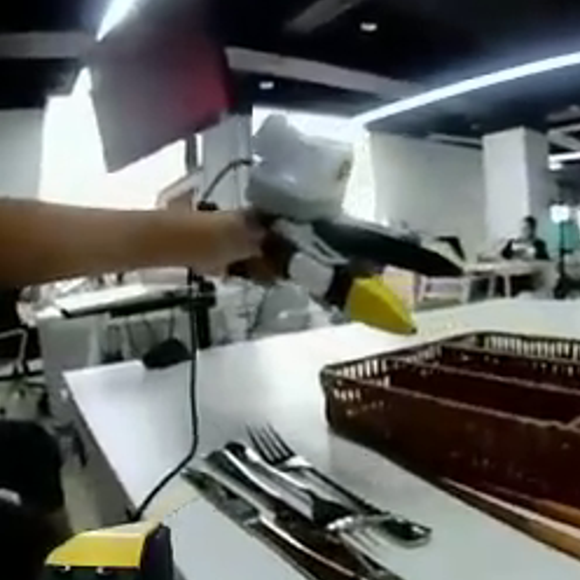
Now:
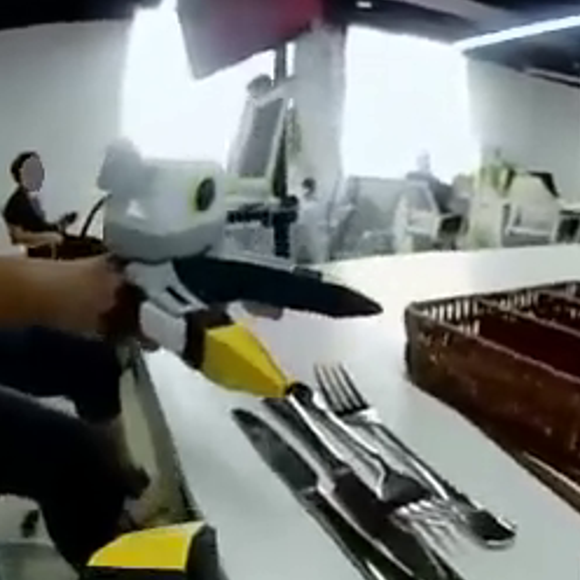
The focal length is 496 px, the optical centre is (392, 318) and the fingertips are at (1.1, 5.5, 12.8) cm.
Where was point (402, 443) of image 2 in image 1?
[328, 479]
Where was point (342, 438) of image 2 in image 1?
[276, 480]
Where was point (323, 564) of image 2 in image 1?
[270, 572]
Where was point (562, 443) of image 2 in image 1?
[467, 462]
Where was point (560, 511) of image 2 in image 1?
[471, 516]
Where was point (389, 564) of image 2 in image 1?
[325, 566]
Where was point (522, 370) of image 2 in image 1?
[427, 408]
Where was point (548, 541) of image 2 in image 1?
[461, 538]
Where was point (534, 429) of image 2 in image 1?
[442, 454]
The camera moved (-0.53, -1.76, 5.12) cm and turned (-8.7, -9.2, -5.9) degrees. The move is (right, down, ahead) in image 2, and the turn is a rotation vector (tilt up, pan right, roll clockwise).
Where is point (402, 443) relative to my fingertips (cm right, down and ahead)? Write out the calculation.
Match in image 1: (328, 479)
Lens distortion: too large to triangulate
Depth: about 29.3 cm
Right of the camera: about 0.6 cm
Down from the camera: about 7.6 cm
Offset = (right, down, depth) - fingertips = (0.6, 7.6, 29.3) - (1.1, 5.5, 12.8) = (-0.5, 2.1, 16.5) cm
If I closed now, would that point be between the fingertips? no
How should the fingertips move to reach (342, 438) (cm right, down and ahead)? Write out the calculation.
Match in image 1: (276, 480)
Lens distortion: too large to triangulate
Depth: about 29.7 cm
Right of the camera: about -3.0 cm
Down from the camera: about 7.4 cm
Offset = (right, down, depth) - fingertips = (-3.0, 7.4, 29.7) - (1.1, 5.5, 12.8) = (-4.1, 1.9, 16.9) cm
If I closed now, would that point be between the fingertips? no
